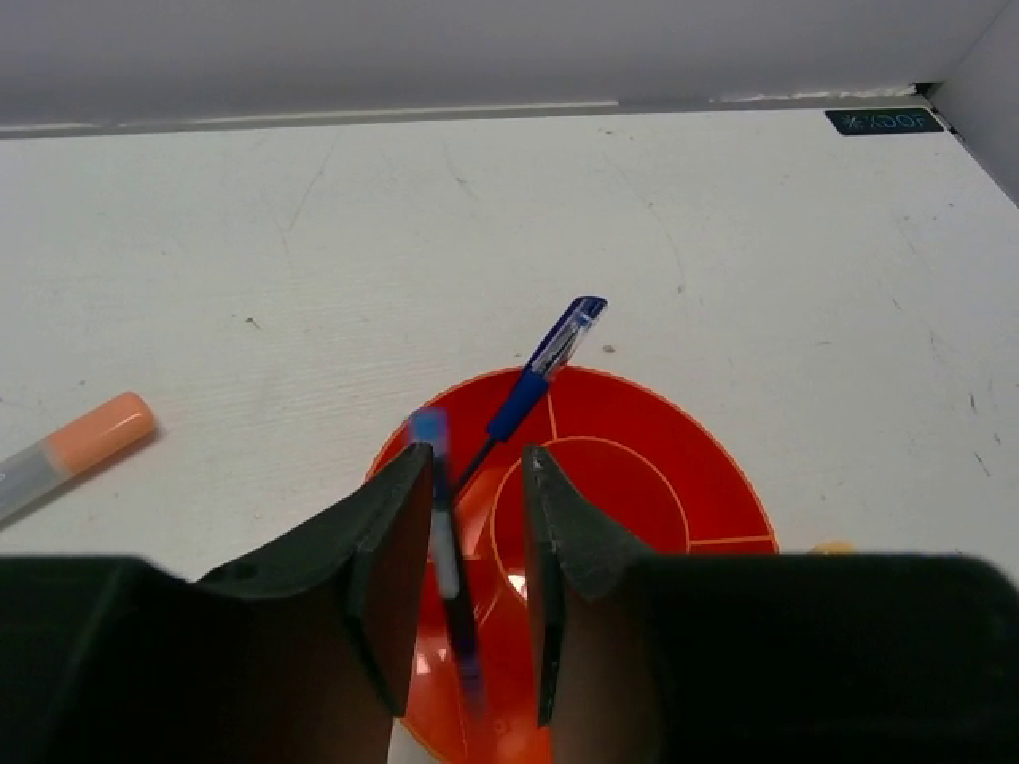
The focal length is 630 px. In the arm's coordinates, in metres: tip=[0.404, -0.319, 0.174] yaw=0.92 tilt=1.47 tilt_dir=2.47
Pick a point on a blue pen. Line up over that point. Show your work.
Blue pen: at (553, 354)
Going straight down, the gripper lands at: (429, 619)
Gap right in the picture ~ 0.033 m
Gap up in the picture ~ 0.070 m
Picture right, in the arm's axes = (cos(yaw), sin(yaw)) = (cos(0.92), sin(0.92)) = (0.606, 0.796)
Picture up, in the arm's axes = (-sin(yaw), cos(yaw)) = (-0.796, 0.606)
Move = gap right * picture right + gap up * picture up = 0.033 * (0.606, 0.796) + 0.070 * (-0.796, 0.606) = (-0.036, 0.069) m
New position = tip + move = (0.404, -0.319) + (-0.036, 0.069) = (0.368, -0.250) m
Distance to move = sqrt((-0.036)**2 + 0.069**2) = 0.078 m
Lined up already (within 0.02 m)? 0.078 >= 0.02, so no
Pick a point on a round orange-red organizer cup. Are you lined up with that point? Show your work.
Round orange-red organizer cup: at (666, 492)
Going straight down, the gripper lands at: (429, 619)
Gap right in the picture ~ 0.067 m
Gap up in the picture ~ 0.014 m
Picture right, in the arm's axes = (cos(yaw), sin(yaw)) = (cos(0.92), sin(0.92)) = (0.606, 0.796)
Picture up, in the arm's axes = (-sin(yaw), cos(yaw)) = (-0.796, 0.606)
Move = gap right * picture right + gap up * picture up = 0.067 * (0.606, 0.796) + 0.014 * (-0.796, 0.606) = (0.029, 0.062) m
New position = tip + move = (0.404, -0.319) + (0.029, 0.062) = (0.433, -0.257) m
Distance to move = sqrt(0.029**2 + 0.062**2) = 0.068 m
Lined up (within 0.02 m)? 0.068 >= 0.02, so no
